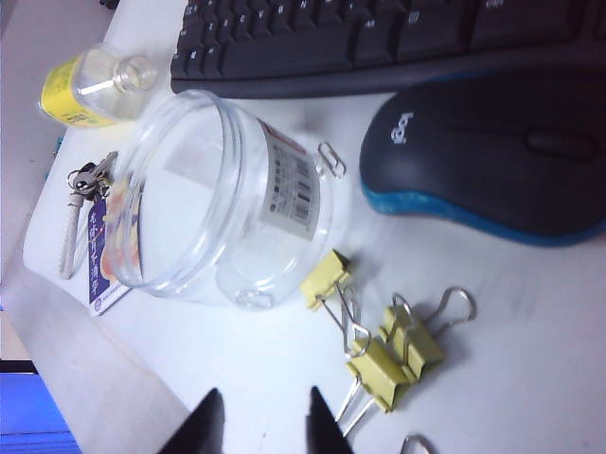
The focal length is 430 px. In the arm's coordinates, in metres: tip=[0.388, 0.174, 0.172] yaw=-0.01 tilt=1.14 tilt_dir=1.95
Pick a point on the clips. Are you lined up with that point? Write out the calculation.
Clips: at (383, 354)
Spot straight below the gripper: (441, 413)
Gap right in the picture ≈ -0.016 m
Gap up in the picture ≈ 0.021 m
Picture right, in the arm's axes = (cos(yaw), sin(yaw)) = (cos(-0.01), sin(-0.01)) = (1.000, -0.010)
Picture up, in the arm's axes = (-sin(yaw), cos(yaw)) = (0.010, 1.000)
Move = gap right · picture right + gap up · picture up = -0.016 · (1.000, -0.010) + 0.021 · (0.010, 1.000) = (-0.016, 0.021) m
New position = tip + move = (0.388, 0.174) + (-0.016, 0.021) = (0.372, 0.195) m
Length of the move = √((-0.016)² + 0.021²) = 0.026 m
Lined up (within 0.02 m)? 0.026 ≥ 0.02, so no
